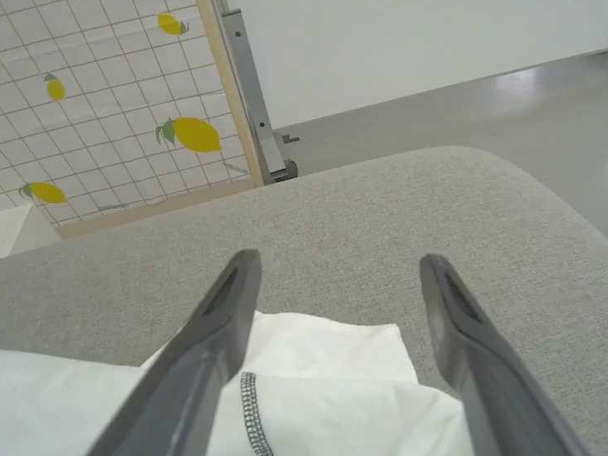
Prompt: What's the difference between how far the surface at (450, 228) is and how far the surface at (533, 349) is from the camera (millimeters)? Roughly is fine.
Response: 82 mm.

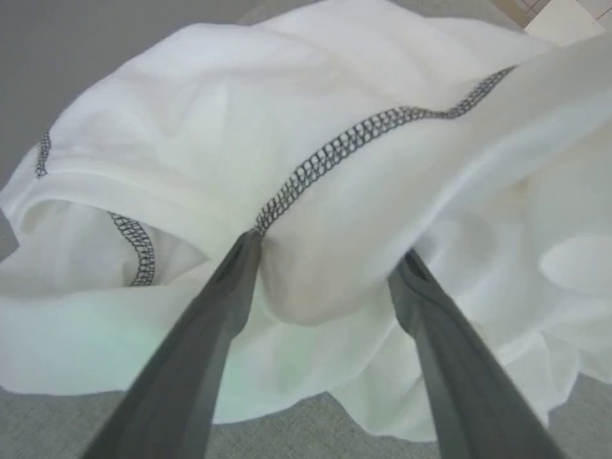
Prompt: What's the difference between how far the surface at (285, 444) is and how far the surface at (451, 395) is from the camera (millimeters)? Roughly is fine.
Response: 80 mm.

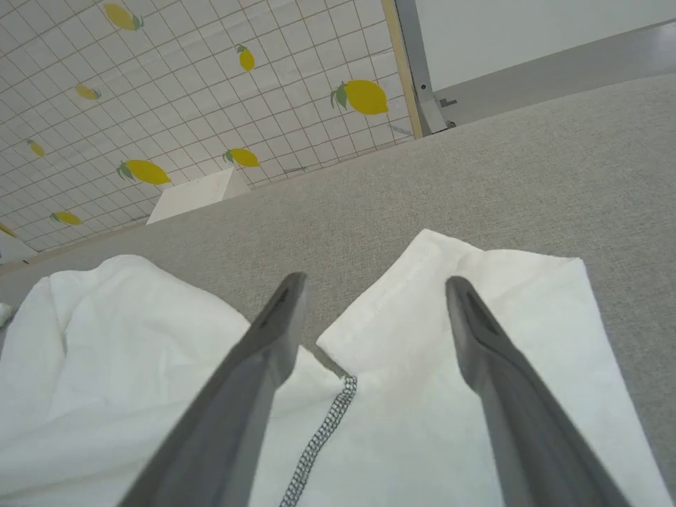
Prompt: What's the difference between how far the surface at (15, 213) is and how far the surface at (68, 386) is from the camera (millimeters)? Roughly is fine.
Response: 779 mm.

